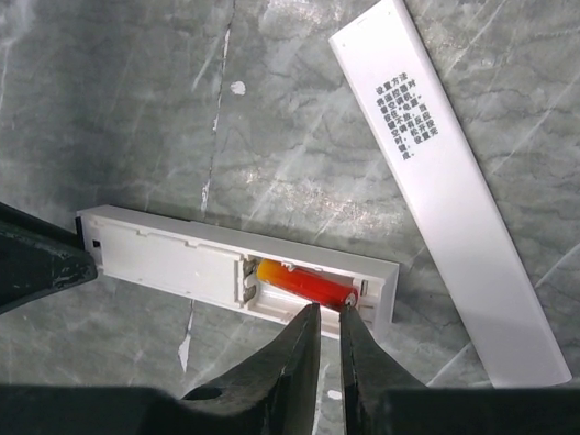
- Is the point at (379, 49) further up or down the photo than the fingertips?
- Up
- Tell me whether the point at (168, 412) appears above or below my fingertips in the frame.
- Below
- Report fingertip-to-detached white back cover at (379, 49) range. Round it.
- 9 centimeters
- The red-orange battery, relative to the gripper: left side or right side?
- Left
